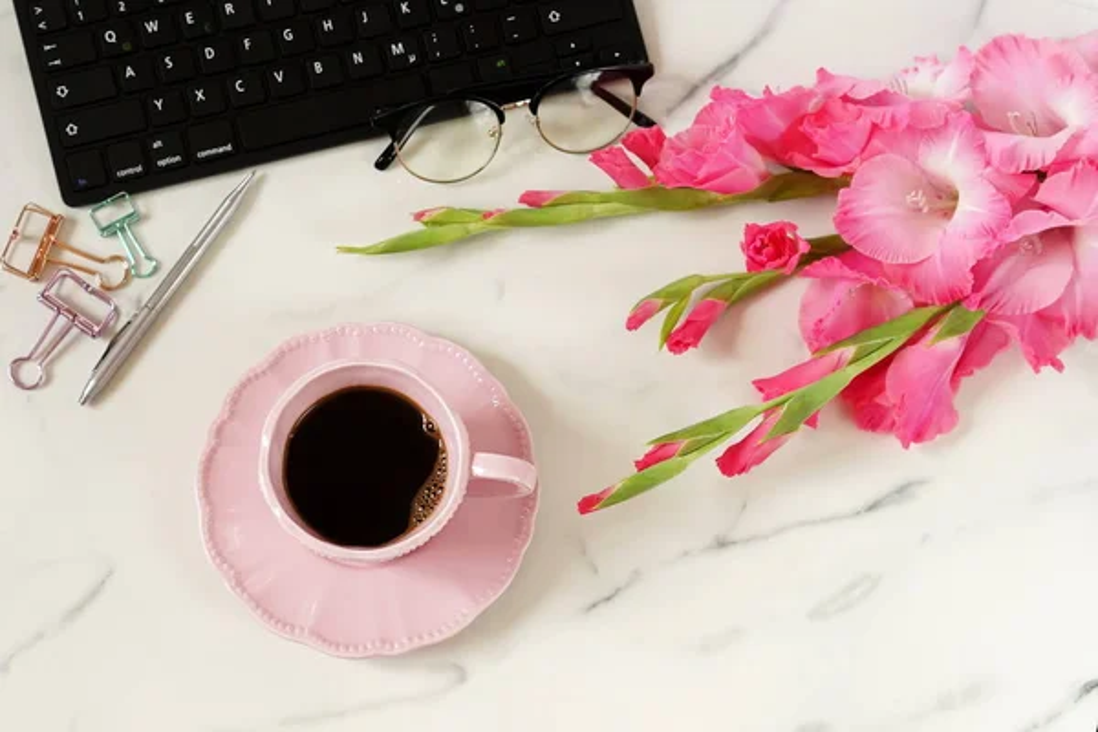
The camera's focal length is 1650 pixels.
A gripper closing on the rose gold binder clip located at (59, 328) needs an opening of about 32 mm.
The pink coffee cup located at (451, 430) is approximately 117 mm in width.
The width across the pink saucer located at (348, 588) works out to 151 mm.
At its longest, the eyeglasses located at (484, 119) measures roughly 143 mm.
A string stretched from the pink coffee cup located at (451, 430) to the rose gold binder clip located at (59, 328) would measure 203 mm.
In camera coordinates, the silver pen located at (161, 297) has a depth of 769 mm.
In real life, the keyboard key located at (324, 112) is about 91 mm long.
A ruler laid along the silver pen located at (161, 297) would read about 135 mm.
